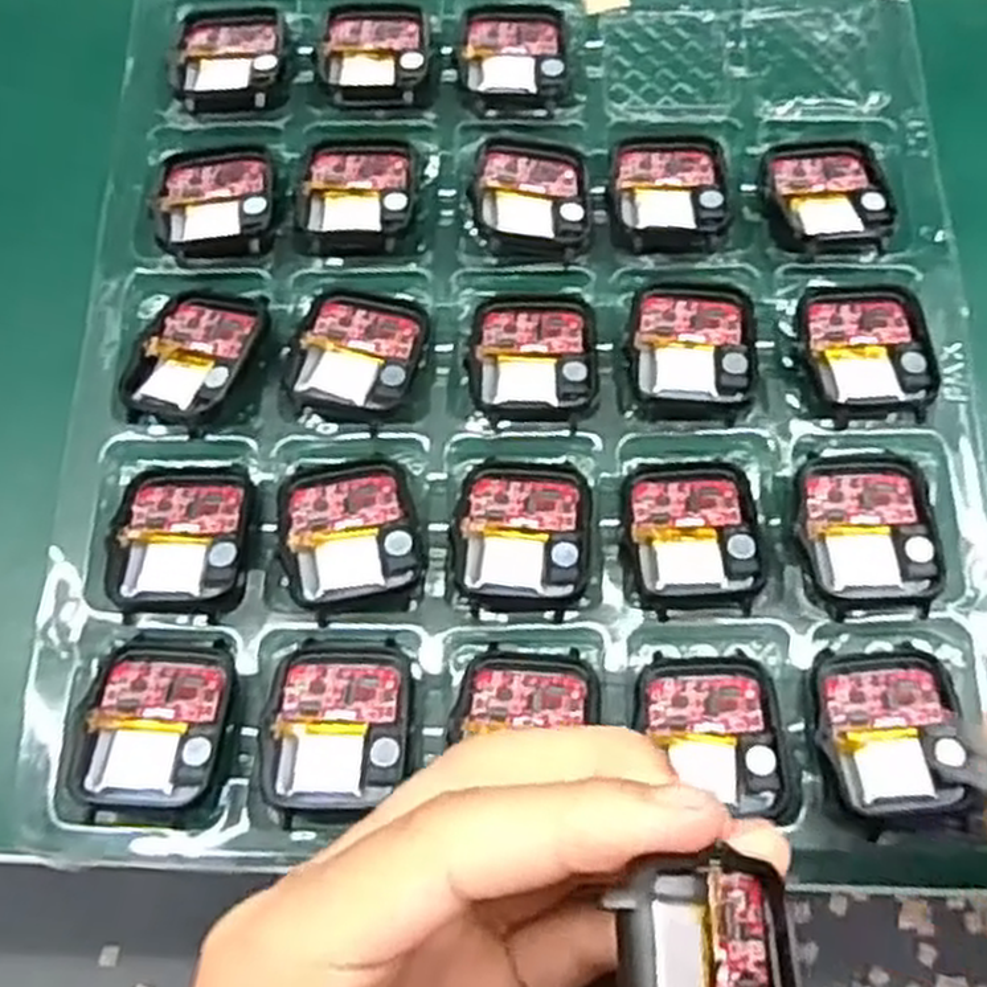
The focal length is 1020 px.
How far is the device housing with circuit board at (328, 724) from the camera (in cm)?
27.2
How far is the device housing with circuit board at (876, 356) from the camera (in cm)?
30.7
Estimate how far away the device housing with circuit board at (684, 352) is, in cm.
30.6
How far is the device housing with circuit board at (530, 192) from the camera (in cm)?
32.2
